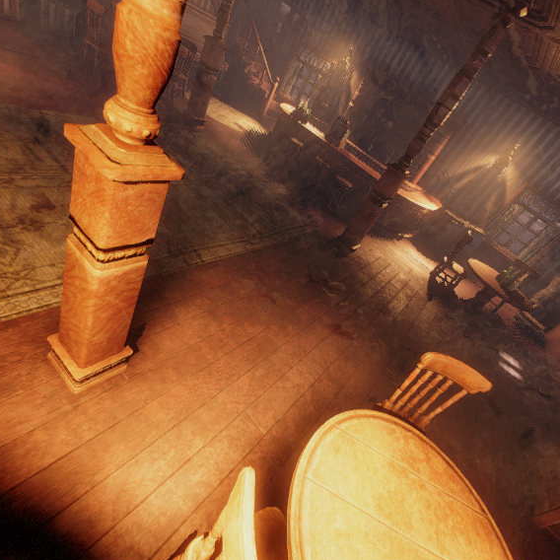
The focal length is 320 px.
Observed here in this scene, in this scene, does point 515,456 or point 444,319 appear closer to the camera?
point 515,456

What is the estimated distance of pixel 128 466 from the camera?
1.98m

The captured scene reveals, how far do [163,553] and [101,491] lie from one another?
488mm

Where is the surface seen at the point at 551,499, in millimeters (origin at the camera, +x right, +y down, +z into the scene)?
(2714, 2189, 3038)

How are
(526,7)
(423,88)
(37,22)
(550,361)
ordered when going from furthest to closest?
(423,88) → (37,22) → (550,361) → (526,7)

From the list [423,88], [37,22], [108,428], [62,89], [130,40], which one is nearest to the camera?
[130,40]

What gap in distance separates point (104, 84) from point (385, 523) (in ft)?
27.0

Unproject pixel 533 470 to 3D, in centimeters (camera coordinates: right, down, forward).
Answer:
(291, 219, 350)

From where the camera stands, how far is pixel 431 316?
17.8 ft

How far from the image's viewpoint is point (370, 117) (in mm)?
9314

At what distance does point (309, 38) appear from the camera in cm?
1000

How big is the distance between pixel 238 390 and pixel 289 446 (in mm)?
606

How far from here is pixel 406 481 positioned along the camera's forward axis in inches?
71.0

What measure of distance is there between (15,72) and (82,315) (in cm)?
571

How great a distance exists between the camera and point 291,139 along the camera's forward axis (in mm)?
7384

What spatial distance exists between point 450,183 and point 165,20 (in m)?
9.47

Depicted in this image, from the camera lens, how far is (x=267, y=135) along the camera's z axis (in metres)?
8.91

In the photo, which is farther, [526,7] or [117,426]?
[526,7]

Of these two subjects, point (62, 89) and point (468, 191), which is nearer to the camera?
point (62, 89)

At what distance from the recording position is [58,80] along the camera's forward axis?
568 centimetres

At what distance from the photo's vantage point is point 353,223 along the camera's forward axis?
545 centimetres

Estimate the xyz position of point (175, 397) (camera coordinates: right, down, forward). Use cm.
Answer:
(-78, 89, 242)

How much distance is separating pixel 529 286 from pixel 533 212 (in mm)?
1970
